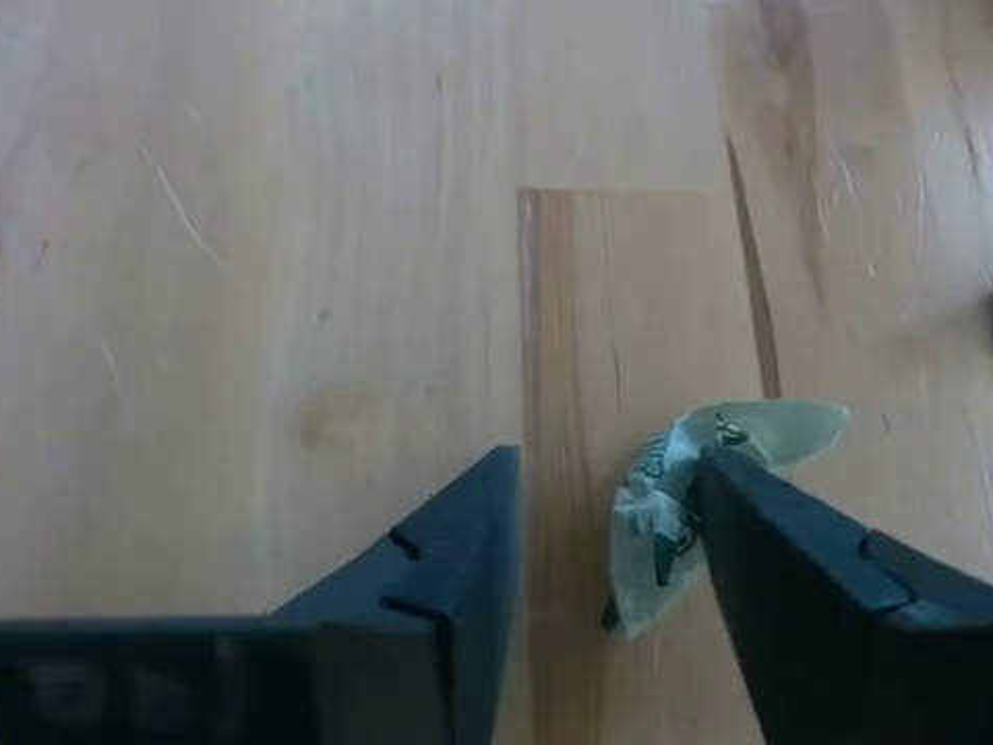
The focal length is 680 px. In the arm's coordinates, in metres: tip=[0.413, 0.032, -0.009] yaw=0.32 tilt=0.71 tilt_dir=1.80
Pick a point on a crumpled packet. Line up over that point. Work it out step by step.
Crumpled packet: at (654, 508)
Where the gripper would land: (626, 483)
Offset right in the picture ≈ 0.003 m
Offset up in the picture ≈ -0.005 m
Picture right, in the arm's axes = (cos(yaw), sin(yaw)) = (cos(0.32), sin(0.32)) = (0.949, 0.315)
Picture up, in the arm's axes = (-sin(yaw), cos(yaw)) = (-0.315, 0.949)
Move = offset right × picture right + offset up × picture up = 0.003 × (0.949, 0.315) + (-0.005) × (-0.315, 0.949) = (0.004, -0.004) m
Target = tip + move = (0.413, 0.032) + (0.004, -0.004) = (0.417, 0.028) m
Length of the move = √(0.004² + (-0.004)²) = 0.006 m
Lined up to begin with (within 0.02 m)? 0.006 < 0.02, so yes
